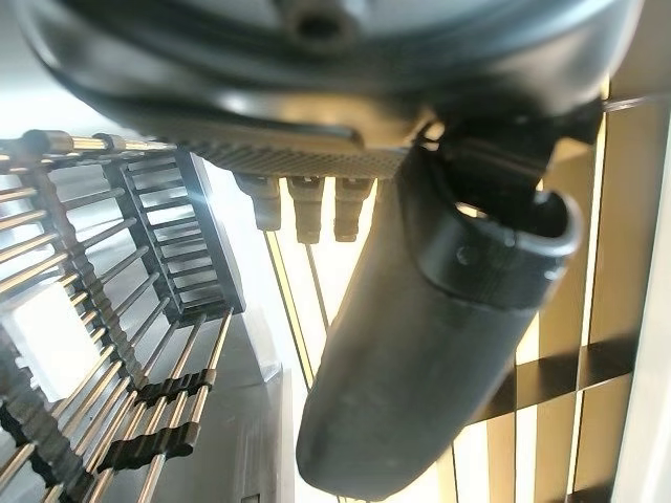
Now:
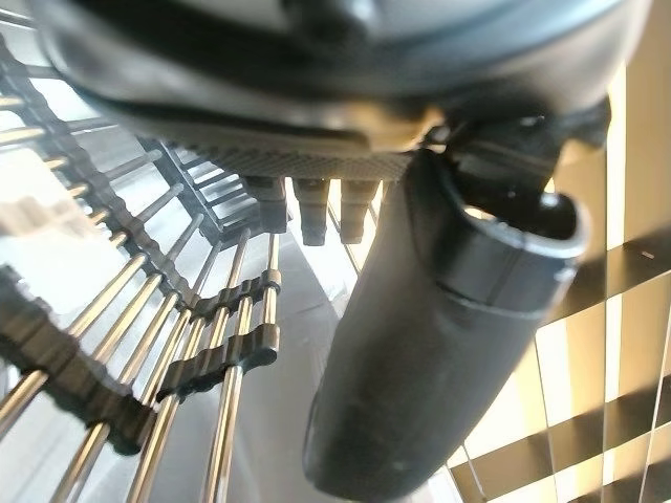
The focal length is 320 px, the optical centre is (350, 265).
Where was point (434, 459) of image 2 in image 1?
on the gripper
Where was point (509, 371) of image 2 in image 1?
on the gripper
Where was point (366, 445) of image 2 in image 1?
on the gripper
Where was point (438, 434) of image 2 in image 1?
on the gripper
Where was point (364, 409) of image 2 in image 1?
on the gripper
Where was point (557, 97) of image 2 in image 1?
on the gripper
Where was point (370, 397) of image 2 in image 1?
on the gripper
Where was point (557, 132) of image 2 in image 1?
on the gripper
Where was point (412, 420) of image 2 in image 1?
on the gripper
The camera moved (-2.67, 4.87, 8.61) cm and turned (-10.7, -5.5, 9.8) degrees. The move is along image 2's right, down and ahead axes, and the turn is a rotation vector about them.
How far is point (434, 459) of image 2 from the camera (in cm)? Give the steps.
In image 1: it moves with the camera, so can't triangulate
Depth ≈ 6.8 cm
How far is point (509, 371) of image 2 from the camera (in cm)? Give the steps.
In image 1: it moves with the camera, so can't triangulate
Depth ≈ 5.8 cm
